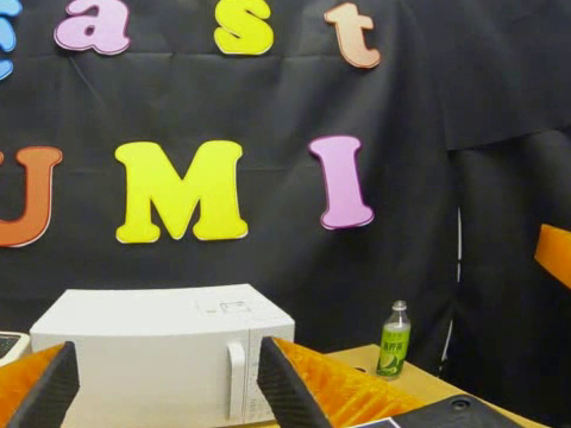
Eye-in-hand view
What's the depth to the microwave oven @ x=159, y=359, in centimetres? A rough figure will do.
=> 49 centimetres.
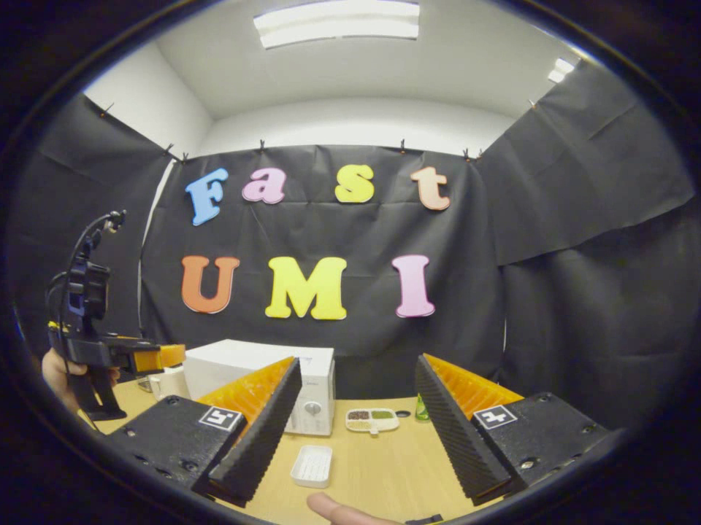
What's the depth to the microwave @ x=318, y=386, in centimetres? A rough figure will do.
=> 50 centimetres.
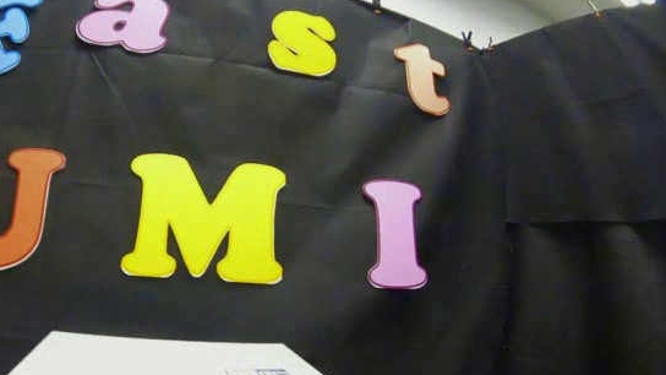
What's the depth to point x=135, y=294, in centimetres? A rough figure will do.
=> 67 centimetres.
